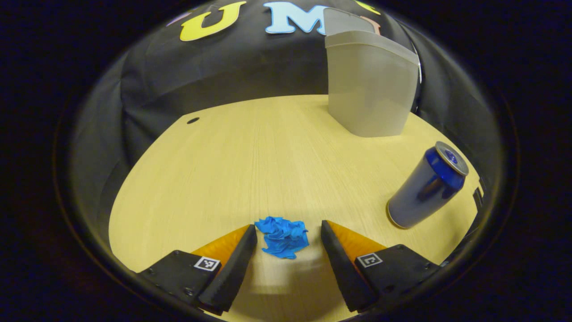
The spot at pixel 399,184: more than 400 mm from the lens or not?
No.

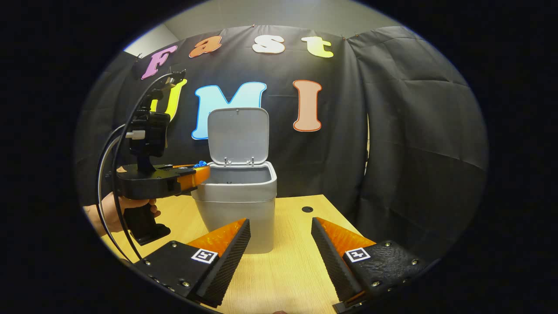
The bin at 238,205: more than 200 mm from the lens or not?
Yes.

